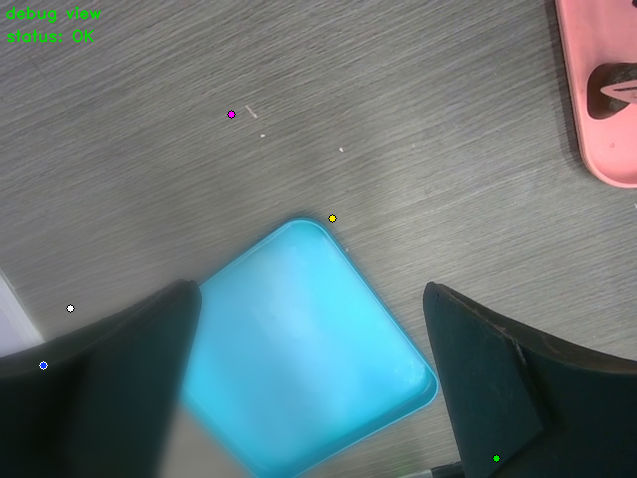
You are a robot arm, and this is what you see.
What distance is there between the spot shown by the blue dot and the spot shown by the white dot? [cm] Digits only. 29.9
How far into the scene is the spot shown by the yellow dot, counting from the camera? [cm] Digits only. 28.6
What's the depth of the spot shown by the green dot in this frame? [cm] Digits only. 9.1
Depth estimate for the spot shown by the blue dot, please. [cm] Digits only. 6.8
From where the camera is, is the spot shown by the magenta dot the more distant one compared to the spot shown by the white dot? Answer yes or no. no
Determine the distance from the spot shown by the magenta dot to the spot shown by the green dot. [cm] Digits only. 24.9
